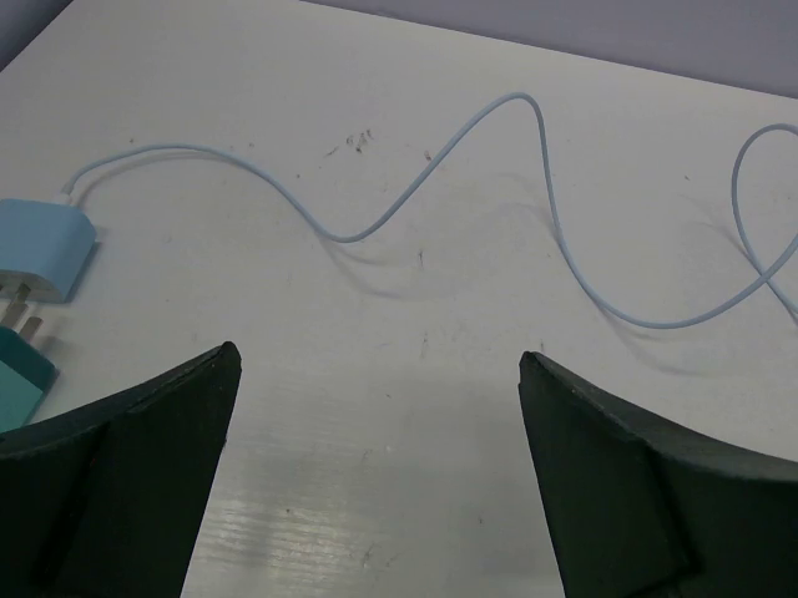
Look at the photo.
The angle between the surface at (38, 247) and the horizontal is 7 deg.
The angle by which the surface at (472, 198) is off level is 0 deg.
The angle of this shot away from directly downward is 34 deg.
